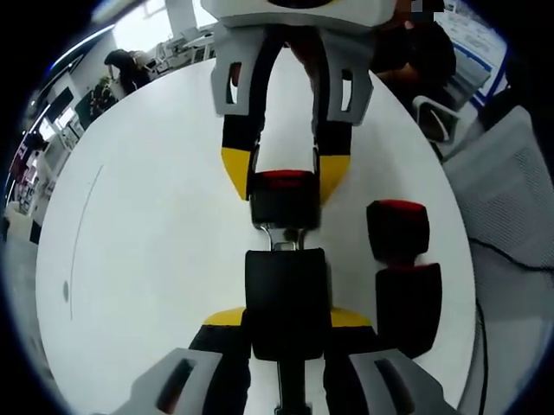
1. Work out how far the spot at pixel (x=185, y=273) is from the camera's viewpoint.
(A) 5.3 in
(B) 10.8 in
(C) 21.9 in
A
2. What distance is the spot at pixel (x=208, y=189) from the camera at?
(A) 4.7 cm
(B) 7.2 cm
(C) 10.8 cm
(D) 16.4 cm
D
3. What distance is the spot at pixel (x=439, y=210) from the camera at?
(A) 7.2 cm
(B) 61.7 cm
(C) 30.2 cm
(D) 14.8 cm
D
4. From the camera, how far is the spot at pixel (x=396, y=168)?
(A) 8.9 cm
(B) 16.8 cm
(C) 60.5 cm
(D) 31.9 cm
B
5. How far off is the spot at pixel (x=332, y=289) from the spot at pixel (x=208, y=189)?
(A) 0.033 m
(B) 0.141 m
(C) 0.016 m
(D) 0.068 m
B
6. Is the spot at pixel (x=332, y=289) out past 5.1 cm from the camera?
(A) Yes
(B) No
A
